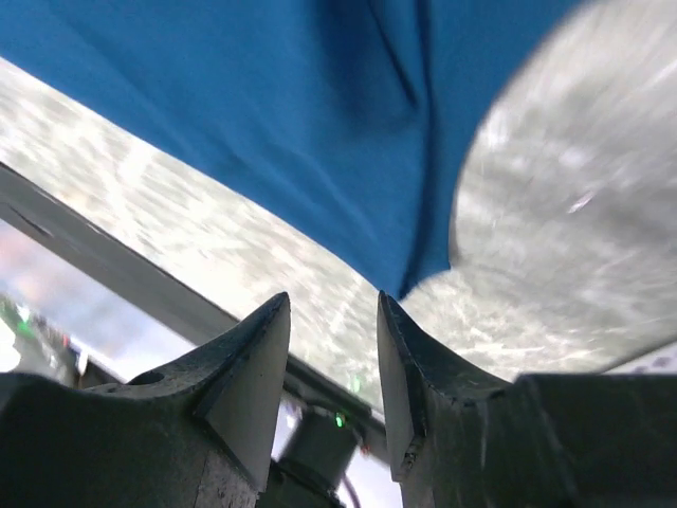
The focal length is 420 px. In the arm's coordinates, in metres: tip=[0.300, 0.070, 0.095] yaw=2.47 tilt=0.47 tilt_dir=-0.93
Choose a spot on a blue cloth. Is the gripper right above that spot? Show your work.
Blue cloth: pixel (334, 111)
Where the gripper would land: (396, 208)
Offset right in the picture ≈ -0.017 m
Offset up in the picture ≈ 0.053 m
Picture right, in the arm's axes = (cos(yaw), sin(yaw)) = (cos(2.47), sin(2.47)) = (-0.783, 0.622)
Picture up, in the arm's axes = (-sin(yaw), cos(yaw)) = (-0.622, -0.783)
Move = offset right × picture right + offset up × picture up = -0.017 × (-0.783, 0.622) + 0.053 × (-0.622, -0.783) = (-0.020, -0.052) m
Goal = tip + move = (0.300, 0.070) + (-0.020, -0.052) = (0.280, 0.018) m
Length of the move = √((-0.020)² + (-0.052)²) = 0.056 m
Lined up (within 0.02 m)? 0.056 ≥ 0.02, so no
